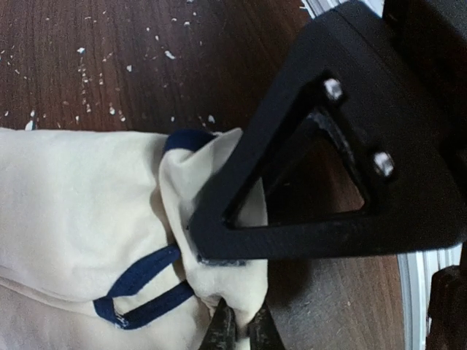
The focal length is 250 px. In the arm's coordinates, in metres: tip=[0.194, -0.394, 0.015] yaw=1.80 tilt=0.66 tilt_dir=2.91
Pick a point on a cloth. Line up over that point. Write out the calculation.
Cloth: at (98, 203)
Going straight down, the gripper lands at: (242, 309)
Error right in the picture ≈ -0.058 m
Error up in the picture ≈ 0.042 m
Picture right, in the arm's axes = (cos(yaw), sin(yaw)) = (cos(1.80), sin(1.80)) = (-0.227, 0.974)
Picture up, in the arm's axes = (-sin(yaw), cos(yaw)) = (-0.974, -0.227)
Move = error right * picture right + error up * picture up = -0.058 * (-0.227, 0.974) + 0.042 * (-0.974, -0.227) = (-0.028, -0.066) m
Goal = tip + move = (0.194, -0.394) + (-0.028, -0.066) = (0.166, -0.460) m
Length of the move = sqrt((-0.028)^2 + (-0.066)^2) = 0.072 m
Lined up before moving (within 0.02 m)? 0.072 >= 0.02, so no
